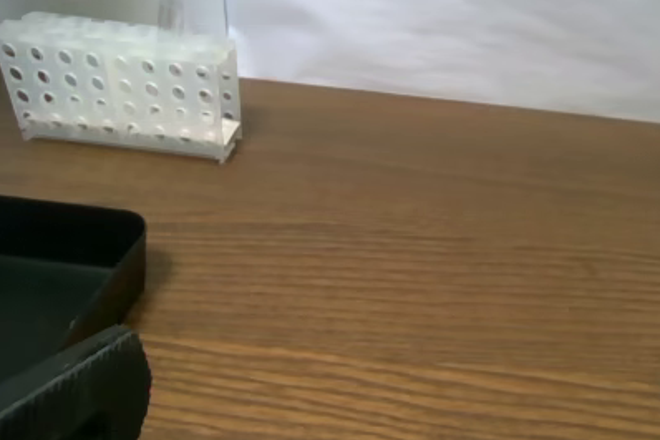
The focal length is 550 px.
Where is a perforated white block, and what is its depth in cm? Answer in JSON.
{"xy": [116, 83], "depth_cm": 44.3}
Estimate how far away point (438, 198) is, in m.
0.463
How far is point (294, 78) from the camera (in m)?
0.631
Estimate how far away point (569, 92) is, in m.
0.638
